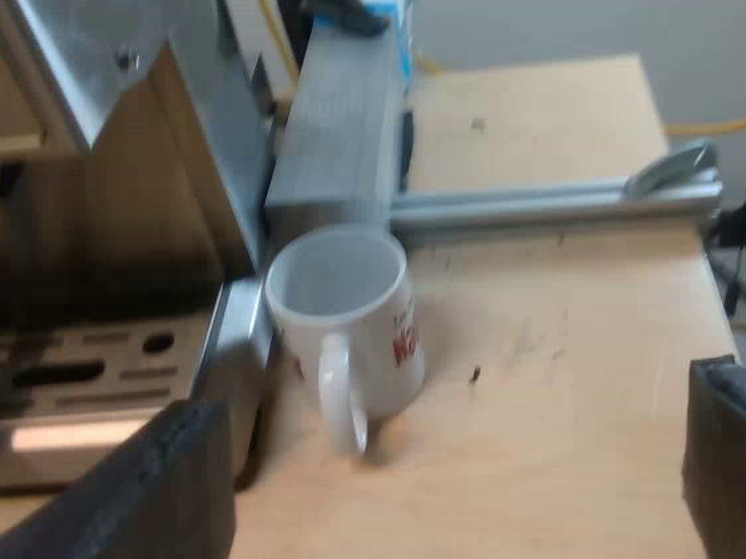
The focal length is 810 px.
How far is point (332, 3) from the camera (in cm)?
76.4
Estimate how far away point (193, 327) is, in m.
0.496
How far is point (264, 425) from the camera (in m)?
0.503
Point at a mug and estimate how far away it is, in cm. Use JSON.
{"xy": [348, 320], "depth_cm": 43.4}
